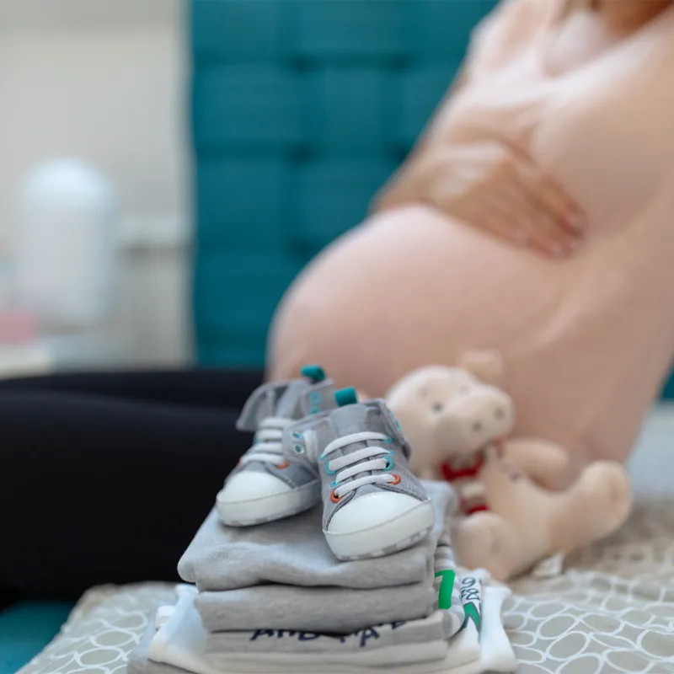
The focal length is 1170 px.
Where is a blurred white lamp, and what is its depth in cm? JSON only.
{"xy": [66, 245], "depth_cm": 148.5}
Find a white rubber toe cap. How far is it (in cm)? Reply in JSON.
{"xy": [371, 511], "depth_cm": 64.3}
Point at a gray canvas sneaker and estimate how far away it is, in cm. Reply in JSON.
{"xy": [362, 478], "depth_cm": 67.1}
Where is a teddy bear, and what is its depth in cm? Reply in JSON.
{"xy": [502, 471], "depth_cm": 86.2}
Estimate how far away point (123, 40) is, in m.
1.715
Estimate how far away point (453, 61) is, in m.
1.510
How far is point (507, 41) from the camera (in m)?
1.103
